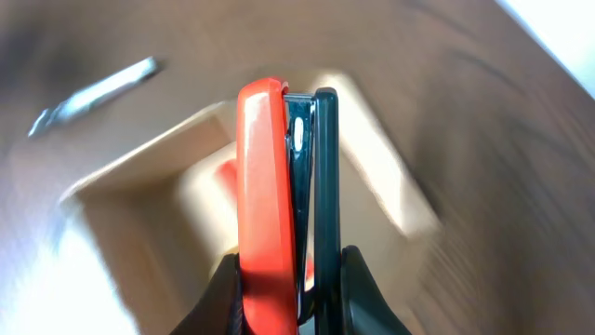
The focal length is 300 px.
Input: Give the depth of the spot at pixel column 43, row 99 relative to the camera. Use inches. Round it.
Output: 13 in.
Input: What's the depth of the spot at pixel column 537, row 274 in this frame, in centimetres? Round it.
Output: 33 cm.
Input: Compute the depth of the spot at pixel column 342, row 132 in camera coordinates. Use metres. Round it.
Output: 0.34 m.
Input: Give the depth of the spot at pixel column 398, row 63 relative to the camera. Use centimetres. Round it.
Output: 36 cm.
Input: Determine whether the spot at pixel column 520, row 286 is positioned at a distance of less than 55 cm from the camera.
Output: Yes.
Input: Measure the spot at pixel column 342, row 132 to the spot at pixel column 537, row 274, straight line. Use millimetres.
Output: 265 mm.
